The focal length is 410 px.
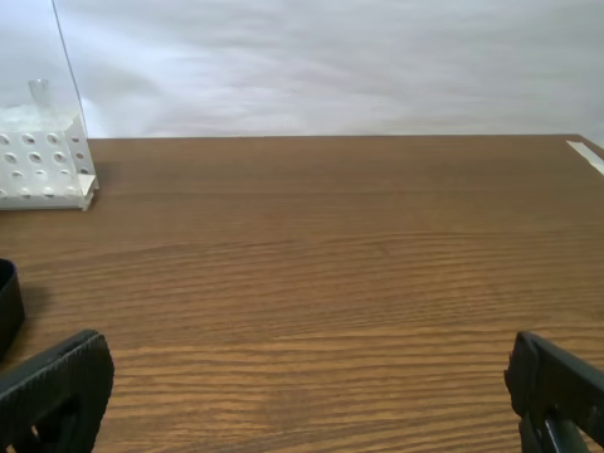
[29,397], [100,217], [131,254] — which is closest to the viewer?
[29,397]

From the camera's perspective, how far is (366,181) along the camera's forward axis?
518 millimetres

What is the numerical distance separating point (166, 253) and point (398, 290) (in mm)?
214

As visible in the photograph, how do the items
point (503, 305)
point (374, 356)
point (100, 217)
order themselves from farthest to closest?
point (100, 217), point (503, 305), point (374, 356)

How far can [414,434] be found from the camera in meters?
0.250

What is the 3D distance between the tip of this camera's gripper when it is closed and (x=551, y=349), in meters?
0.051

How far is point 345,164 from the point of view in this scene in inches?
21.85

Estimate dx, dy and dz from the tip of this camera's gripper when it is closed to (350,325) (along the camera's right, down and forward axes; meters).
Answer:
(0.036, 0.048, 0.224)

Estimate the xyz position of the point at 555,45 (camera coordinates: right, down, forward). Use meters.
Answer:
(0.378, -0.269, 0.602)

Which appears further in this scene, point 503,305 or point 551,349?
point 503,305

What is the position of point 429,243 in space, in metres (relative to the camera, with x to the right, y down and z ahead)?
(0.130, 0.017, 0.417)

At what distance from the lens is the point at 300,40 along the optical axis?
553mm

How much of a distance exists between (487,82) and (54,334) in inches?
25.12

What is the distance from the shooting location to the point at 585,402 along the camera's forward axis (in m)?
0.067

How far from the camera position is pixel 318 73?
1.906 ft

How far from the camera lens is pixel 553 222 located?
459mm

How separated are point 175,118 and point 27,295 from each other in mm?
334

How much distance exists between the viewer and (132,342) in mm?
299

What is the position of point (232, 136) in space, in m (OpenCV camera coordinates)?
(-0.103, -0.133, 0.613)

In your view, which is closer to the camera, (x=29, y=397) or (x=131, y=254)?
(x=29, y=397)

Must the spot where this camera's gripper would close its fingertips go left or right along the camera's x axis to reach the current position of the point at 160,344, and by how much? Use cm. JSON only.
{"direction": "left", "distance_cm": 10.5}

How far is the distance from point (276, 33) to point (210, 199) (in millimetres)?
247

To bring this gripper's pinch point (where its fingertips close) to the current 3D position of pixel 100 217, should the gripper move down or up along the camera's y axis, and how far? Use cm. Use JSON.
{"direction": "up", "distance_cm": 4.0}

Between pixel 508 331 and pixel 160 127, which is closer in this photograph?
pixel 508 331

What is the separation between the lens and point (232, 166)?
536 mm

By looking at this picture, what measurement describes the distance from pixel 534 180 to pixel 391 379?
0.397 meters

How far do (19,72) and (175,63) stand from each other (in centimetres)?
19.5
